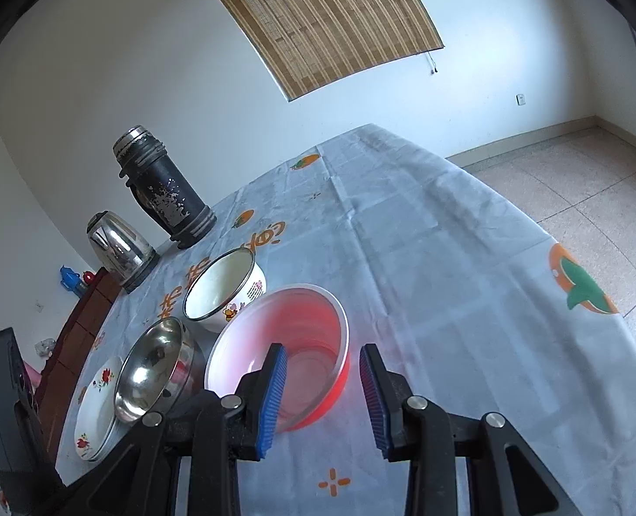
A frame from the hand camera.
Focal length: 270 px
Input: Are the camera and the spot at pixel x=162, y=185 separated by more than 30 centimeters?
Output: Yep
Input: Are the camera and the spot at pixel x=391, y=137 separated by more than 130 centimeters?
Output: Nope
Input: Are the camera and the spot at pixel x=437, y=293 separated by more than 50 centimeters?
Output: Nope
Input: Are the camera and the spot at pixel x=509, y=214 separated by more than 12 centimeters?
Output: Yep
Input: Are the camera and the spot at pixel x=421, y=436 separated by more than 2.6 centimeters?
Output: Yep
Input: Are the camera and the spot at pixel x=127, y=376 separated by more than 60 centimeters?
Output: Nope
